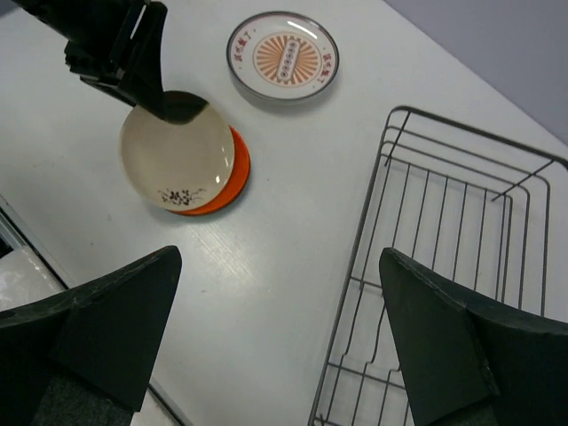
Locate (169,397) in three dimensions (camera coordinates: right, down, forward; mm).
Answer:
(-143, 218, 403)

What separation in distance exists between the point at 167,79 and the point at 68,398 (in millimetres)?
551

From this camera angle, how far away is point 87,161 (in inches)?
19.25

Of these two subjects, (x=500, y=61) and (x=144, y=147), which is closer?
(x=144, y=147)

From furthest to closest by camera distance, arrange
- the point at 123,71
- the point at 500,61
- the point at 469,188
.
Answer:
the point at 500,61, the point at 469,188, the point at 123,71

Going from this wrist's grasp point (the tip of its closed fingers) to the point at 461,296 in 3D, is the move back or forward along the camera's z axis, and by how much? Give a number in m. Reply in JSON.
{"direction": "back", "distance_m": 0.059}

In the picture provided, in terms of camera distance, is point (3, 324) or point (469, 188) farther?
point (469, 188)

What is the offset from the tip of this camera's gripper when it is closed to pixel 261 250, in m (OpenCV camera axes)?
(-0.035, 0.035, 0.321)

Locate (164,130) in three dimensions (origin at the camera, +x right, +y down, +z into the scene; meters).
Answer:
(-0.164, -0.102, 0.446)

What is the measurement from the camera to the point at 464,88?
1.963 feet

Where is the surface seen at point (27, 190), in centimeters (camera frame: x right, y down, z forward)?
(-35.9, -2.7, 46.8)

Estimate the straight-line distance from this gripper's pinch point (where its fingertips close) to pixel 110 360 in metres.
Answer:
0.074

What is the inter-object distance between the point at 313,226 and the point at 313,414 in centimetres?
23.0

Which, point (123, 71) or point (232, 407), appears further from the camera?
point (232, 407)

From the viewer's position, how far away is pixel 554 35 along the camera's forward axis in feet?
1.638

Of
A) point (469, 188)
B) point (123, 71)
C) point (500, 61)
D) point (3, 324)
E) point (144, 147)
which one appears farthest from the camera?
point (500, 61)

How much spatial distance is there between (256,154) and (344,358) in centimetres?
30.5

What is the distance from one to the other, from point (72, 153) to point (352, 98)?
431mm

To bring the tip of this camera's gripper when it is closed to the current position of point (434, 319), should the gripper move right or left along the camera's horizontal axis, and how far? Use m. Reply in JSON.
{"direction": "right", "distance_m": 0.043}

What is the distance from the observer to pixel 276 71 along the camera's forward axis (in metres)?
0.554

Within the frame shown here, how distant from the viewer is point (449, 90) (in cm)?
59.4

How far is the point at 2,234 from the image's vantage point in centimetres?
44.2

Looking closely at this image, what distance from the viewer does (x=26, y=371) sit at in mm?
65

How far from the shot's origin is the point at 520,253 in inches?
19.80

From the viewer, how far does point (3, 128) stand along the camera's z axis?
0.494 meters

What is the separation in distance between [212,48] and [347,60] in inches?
8.97

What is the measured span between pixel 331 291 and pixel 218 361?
165 millimetres
